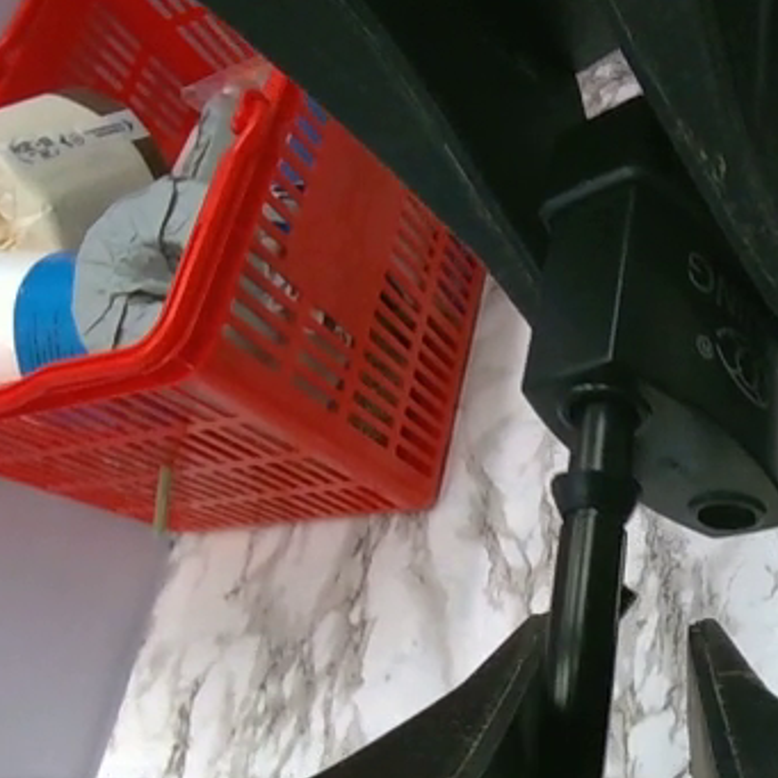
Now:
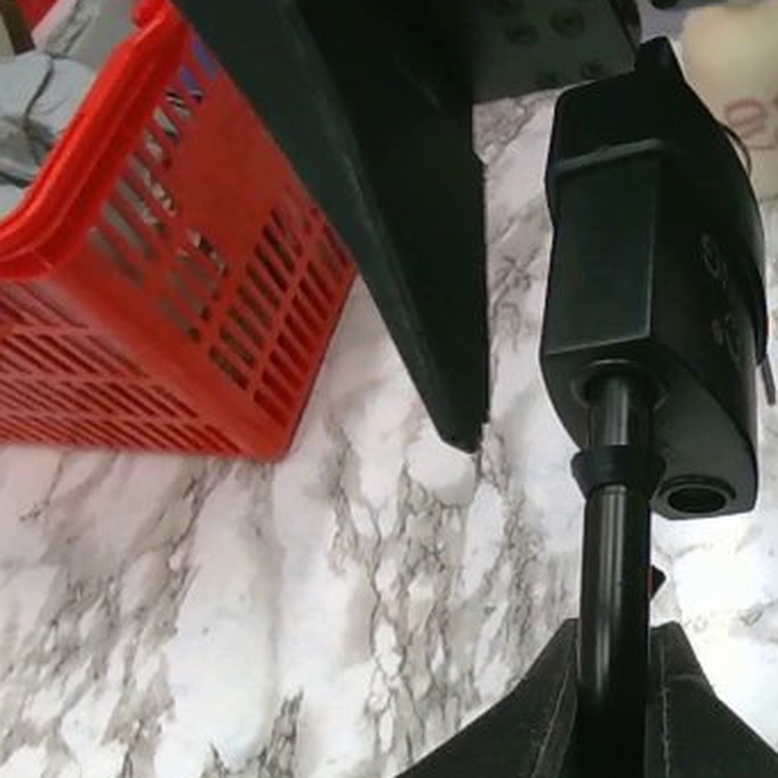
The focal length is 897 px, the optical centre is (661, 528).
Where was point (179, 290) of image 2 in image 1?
[311, 367]
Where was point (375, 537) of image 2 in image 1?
[525, 567]
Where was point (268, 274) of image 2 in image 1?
[391, 336]
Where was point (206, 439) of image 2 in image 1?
[363, 499]
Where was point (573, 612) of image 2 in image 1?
[723, 614]
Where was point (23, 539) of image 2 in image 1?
[229, 615]
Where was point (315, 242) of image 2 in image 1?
[432, 297]
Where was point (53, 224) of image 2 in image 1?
[189, 328]
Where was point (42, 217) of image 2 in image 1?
[179, 324]
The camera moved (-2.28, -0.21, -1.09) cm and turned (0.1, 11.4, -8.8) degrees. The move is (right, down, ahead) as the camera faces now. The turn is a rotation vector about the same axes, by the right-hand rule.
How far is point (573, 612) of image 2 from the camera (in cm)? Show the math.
Match in image 1: (723, 614)
Lens distortion: small
With the camera's turn undone = (723, 614) rotated by (-0.1, -11.4, 8.8) degrees = (530, 611)
Shift in x = 530 - 573 = -43 px
Pixels from centre = 530 - 661 = -131 px
Depth = (focal length · move right - pixels from centre · move ahead) / shift = (897 · (-2.28) - (-131) · (-1.09)) / (-43) = (-2045.16 - 142.79) / (-43) = -2187.95 / (-43) = 50.9 cm
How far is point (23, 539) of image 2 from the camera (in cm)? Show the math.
Match in image 1: (229, 615)
Lens distortion: too large to triangulate
Depth ≈ 59.5 cm
